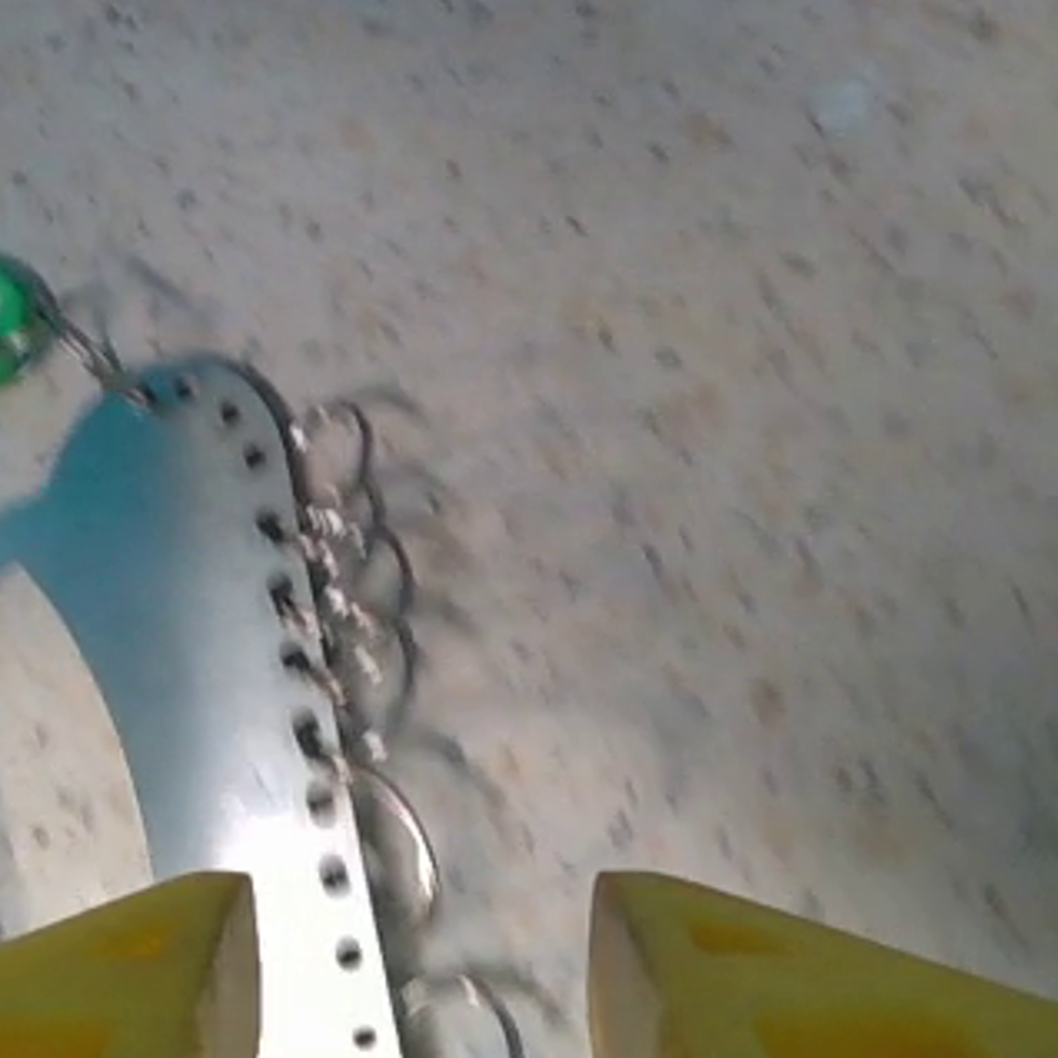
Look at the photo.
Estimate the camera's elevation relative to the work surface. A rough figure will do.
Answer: approximately 170 millimeters
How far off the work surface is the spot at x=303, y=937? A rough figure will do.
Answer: approximately 0 millimeters
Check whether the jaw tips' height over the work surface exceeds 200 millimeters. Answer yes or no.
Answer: no
